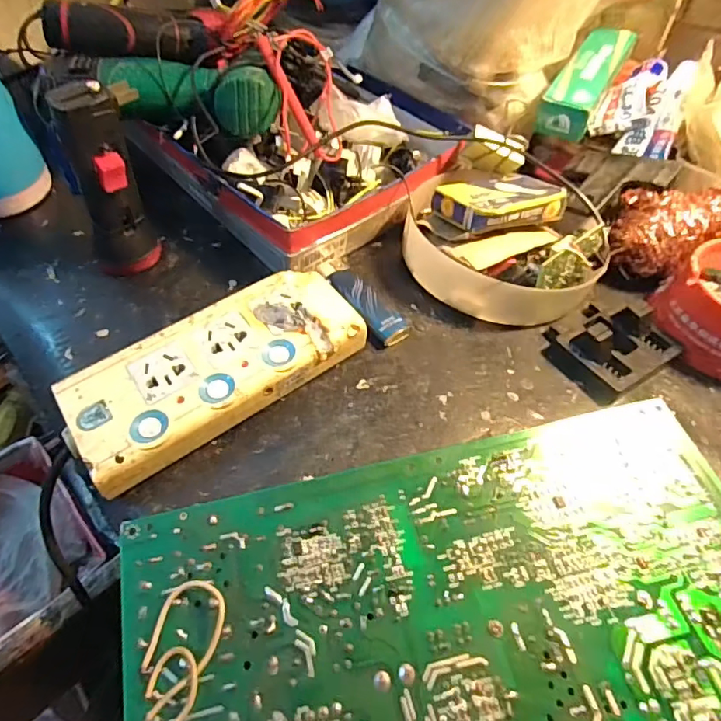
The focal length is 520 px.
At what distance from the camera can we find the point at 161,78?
14.00 inches

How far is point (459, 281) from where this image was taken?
1.142ft

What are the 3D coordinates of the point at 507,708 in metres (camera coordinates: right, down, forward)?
(0.053, 0.130, 0.215)

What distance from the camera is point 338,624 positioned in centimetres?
22.2

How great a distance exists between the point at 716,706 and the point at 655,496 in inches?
3.09

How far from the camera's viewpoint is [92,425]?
0.855 feet

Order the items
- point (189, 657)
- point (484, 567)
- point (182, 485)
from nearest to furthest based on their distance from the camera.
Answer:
point (189, 657), point (484, 567), point (182, 485)

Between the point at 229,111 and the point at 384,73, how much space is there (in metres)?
0.158

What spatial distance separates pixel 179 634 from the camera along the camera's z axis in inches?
8.32

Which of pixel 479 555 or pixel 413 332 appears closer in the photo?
pixel 479 555

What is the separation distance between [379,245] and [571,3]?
0.706 ft

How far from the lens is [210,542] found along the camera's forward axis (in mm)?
231

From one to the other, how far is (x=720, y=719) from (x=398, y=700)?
4.68 inches

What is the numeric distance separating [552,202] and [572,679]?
27.6 centimetres

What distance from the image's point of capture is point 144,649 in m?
0.207

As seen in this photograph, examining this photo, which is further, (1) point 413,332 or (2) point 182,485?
(1) point 413,332

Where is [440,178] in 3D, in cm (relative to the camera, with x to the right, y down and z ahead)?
(5.9, -14.2, 39.6)

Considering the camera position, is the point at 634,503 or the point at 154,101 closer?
the point at 634,503

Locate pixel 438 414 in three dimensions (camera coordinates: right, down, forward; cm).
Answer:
(4.4, 3.0, 31.5)

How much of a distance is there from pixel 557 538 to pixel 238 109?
327 mm

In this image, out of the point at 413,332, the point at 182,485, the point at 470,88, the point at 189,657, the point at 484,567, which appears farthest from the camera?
the point at 470,88

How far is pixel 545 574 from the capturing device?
0.795 feet

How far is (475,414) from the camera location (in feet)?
1.048
